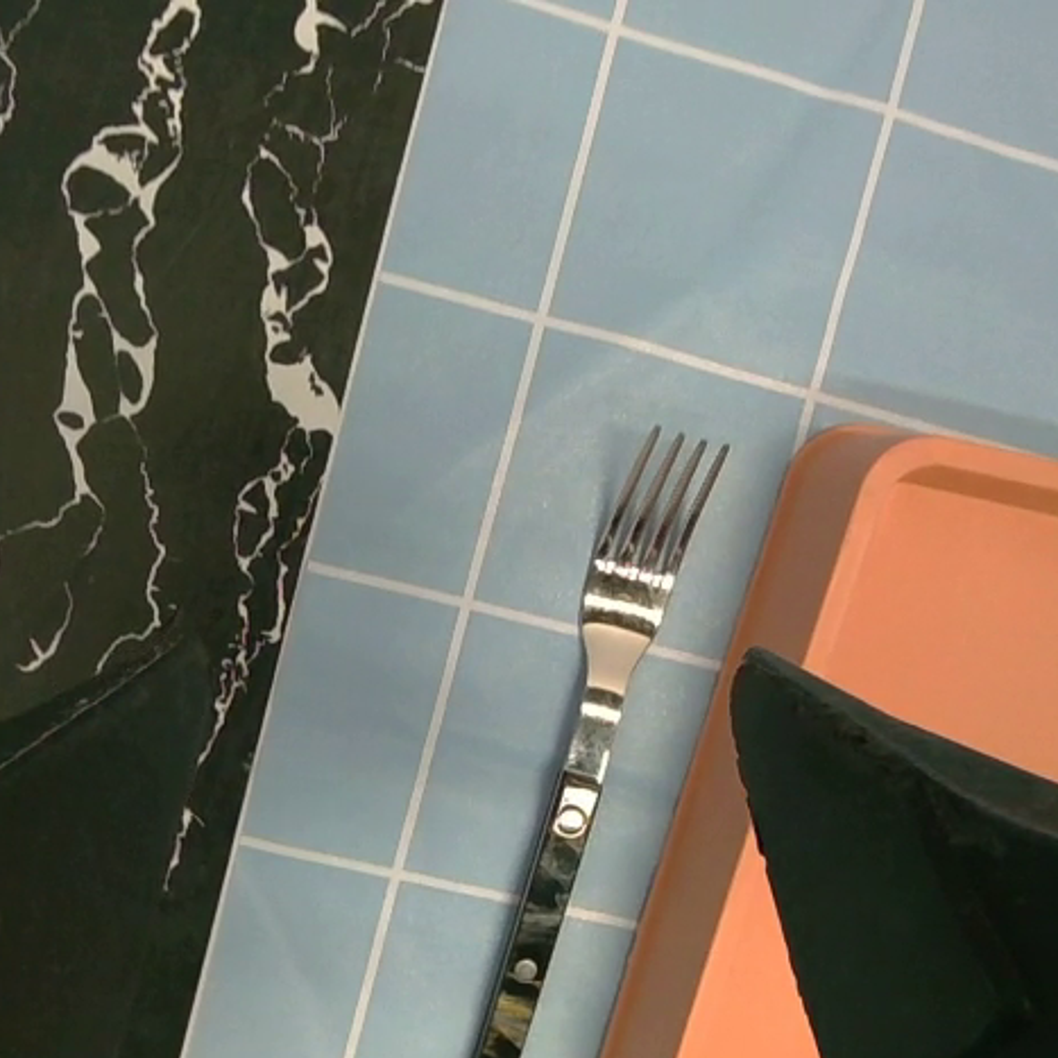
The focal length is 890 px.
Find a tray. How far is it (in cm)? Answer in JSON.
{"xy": [997, 594], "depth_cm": 24.5}
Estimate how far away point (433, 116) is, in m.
0.24
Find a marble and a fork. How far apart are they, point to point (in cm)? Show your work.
Marble: pixel (75, 232), depth ≈ 23.8 cm
Fork: pixel (640, 549), depth ≈ 25.1 cm
Difference across the image ≈ 17.6 cm
Depth difference = 25.1 − 23.8 = 1.3 cm
Distance = √(difference across the image² + depth difference²) = √(17.6² + 1.3²) = 17.6 cm
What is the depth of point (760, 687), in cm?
13.4
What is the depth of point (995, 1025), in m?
0.07
